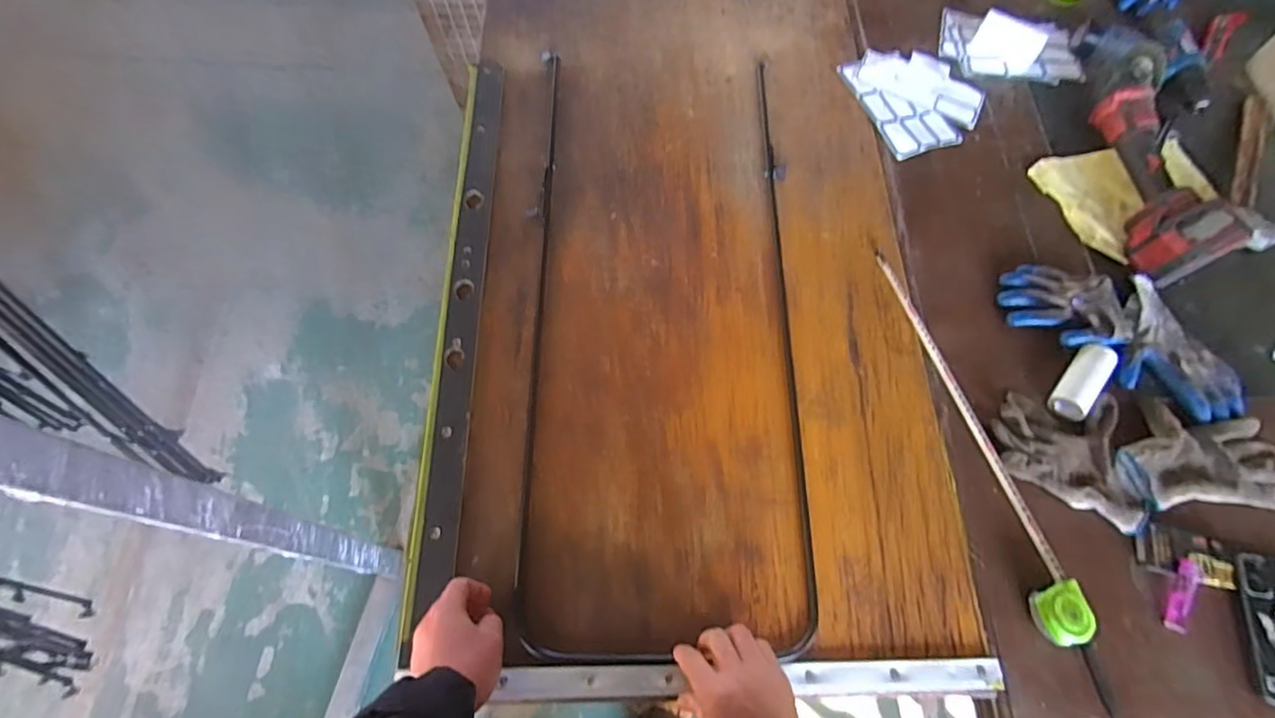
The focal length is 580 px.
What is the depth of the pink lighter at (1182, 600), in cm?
66.2
